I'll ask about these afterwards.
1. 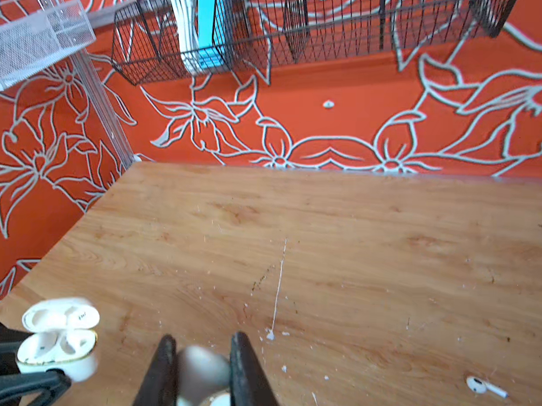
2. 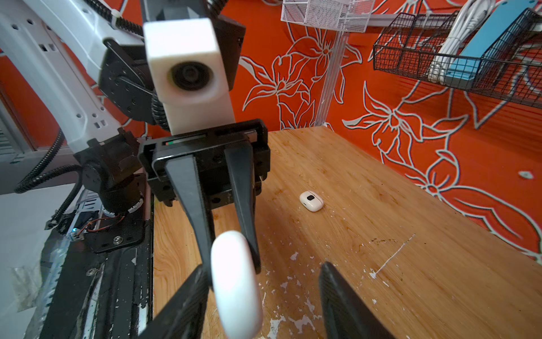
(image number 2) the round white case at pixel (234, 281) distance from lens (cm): 9.0
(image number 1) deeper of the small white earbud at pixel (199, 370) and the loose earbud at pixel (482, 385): loose earbud
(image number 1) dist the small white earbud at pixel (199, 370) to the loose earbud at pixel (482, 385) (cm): 41.0
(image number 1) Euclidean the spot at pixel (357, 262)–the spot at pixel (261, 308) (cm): 16.6
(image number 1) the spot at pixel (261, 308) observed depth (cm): 47.7
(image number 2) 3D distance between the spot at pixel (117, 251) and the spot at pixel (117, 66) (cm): 27.4
